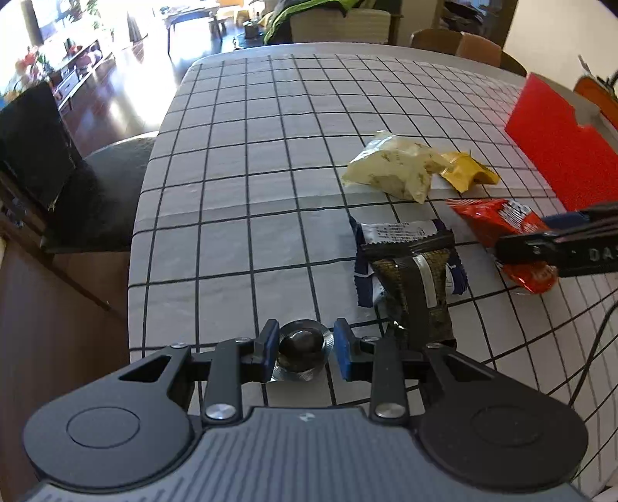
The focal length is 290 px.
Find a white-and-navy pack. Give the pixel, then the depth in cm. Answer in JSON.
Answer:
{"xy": [394, 232], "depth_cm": 19.4}

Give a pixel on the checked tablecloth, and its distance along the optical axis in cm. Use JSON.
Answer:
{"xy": [247, 185], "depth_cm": 23.5}

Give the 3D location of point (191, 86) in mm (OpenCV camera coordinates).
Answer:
(-164, -246, 340)

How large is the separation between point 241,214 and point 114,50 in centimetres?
428.1

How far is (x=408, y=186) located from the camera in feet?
0.675

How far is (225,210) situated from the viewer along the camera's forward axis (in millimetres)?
220

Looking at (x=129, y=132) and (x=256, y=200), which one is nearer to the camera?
(x=256, y=200)

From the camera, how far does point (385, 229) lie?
0.195 meters

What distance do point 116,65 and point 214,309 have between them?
4039 mm

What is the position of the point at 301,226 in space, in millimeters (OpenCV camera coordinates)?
(-3, -24, 214)

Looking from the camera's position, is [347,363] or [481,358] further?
[481,358]

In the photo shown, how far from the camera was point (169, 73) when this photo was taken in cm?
211.0

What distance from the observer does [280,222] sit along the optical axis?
0.709 ft

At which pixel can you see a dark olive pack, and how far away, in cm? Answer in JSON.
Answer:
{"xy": [417, 286], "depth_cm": 14.2}

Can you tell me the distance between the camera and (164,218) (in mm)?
216

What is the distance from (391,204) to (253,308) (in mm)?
138

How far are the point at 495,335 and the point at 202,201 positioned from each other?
251 millimetres

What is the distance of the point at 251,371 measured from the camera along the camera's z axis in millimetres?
98

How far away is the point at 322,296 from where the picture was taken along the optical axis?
18.6 cm
